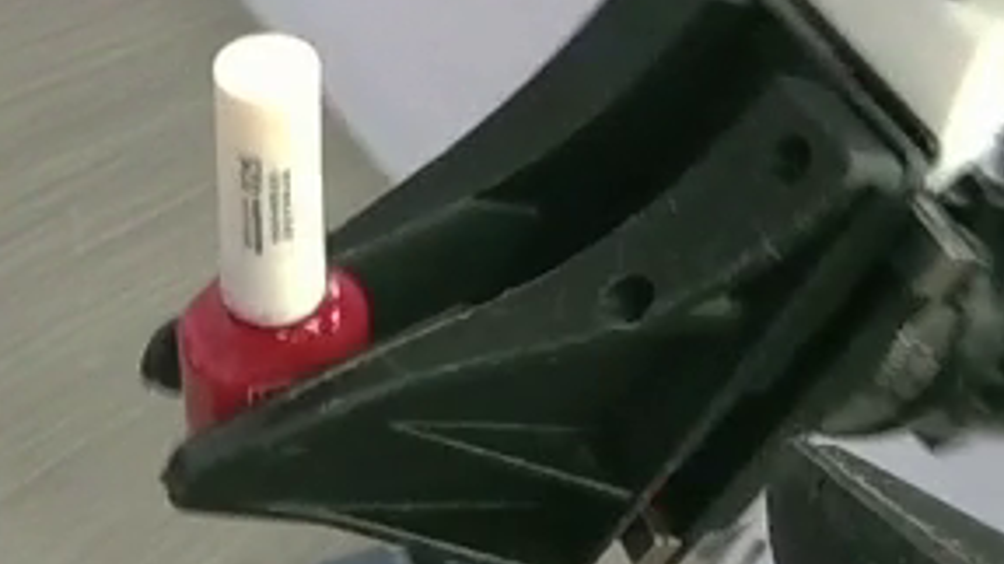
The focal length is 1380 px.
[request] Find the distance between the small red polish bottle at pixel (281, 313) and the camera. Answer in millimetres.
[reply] 214 mm from the camera.
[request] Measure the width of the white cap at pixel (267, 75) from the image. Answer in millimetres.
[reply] I'd say 15 mm.
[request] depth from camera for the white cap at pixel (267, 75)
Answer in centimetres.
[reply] 18.7 cm.
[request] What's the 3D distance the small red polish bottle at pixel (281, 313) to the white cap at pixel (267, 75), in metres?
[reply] 0.042 m
